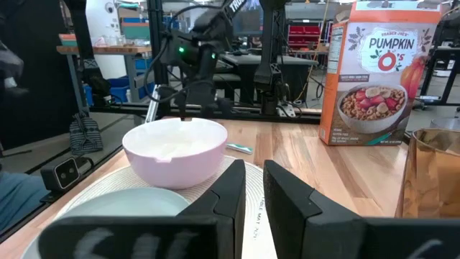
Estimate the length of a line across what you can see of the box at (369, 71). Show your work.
Actual size ≈ 21.7 cm
Opposite edges: (328, 67), (421, 78)
Apparent size = √((421 - 328)² + (78 - 67)²) = 94 px
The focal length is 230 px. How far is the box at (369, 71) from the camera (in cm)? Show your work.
Distance = focal length · actual size / apparent size = 230 · 21.7 / 94 = 53.1 cm
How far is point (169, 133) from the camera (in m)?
0.509
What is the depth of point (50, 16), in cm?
246.5
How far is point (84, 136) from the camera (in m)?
2.601
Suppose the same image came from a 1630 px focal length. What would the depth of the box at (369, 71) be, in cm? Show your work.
Distance = focal length · actual size / apparent size = 1630 · 21.7 / 94 = 376.3 cm
